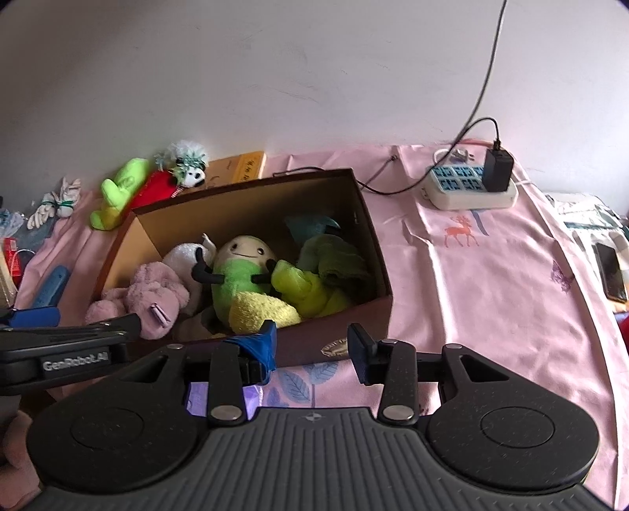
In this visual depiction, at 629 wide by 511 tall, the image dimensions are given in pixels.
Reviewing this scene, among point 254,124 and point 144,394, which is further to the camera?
point 254,124

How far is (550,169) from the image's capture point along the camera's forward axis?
2.015 ft

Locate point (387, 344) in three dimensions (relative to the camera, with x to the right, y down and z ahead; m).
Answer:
(0.024, 0.029, 0.092)

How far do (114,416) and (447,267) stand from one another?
1.284ft

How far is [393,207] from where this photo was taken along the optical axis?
463mm

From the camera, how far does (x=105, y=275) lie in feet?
0.951

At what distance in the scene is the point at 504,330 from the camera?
29.4 centimetres

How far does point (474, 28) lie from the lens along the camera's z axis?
383mm

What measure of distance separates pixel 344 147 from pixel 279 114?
157 millimetres

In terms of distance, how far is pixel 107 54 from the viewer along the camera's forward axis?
38.6 centimetres

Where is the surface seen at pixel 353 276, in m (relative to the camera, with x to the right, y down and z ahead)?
(0.039, 0.021, 0.291)

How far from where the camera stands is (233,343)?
0.289ft

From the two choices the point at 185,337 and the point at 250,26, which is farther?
the point at 250,26

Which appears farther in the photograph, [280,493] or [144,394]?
[144,394]

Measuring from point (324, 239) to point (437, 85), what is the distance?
1.423 feet

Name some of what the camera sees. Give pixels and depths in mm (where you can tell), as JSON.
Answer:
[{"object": "pink cloth", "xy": [491, 275], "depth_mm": 350}, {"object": "white power strip", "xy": [467, 188], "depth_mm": 425}, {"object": "black charger", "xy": [497, 170], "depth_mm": 378}, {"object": "phone", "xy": [611, 271]}]

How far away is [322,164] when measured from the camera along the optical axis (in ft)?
1.873

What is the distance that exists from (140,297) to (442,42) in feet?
2.082
